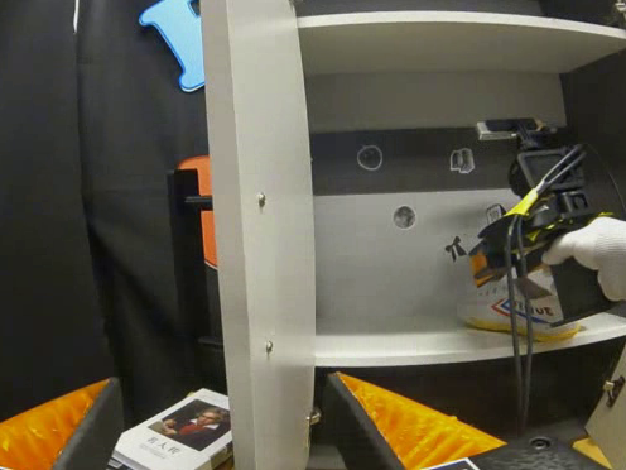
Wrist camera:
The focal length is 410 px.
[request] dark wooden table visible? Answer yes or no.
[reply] no
[request] If you measured straight from pixel 155,265 to the shoe cabinet at 457,34 with a ruler, what would you get? Give it in millimeters. Roughly is fine.
[reply] Somewhere around 786mm.
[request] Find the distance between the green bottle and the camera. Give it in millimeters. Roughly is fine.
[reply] I can't tell, because I don't see any green bottle.
[request] pixel 70,17 vs pixel 42,446, which is further away
[reply] Pixel 70,17 is further.
